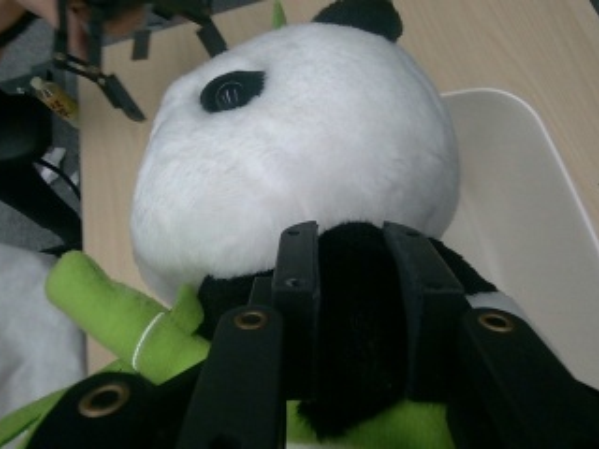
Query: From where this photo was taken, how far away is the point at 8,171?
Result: 49.2 cm.
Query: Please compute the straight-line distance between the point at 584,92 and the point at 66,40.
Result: 47.6 cm.
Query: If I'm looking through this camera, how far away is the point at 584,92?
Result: 40.8 cm.
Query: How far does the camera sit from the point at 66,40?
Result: 29.8 cm.
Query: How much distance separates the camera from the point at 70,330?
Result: 47.2 cm.
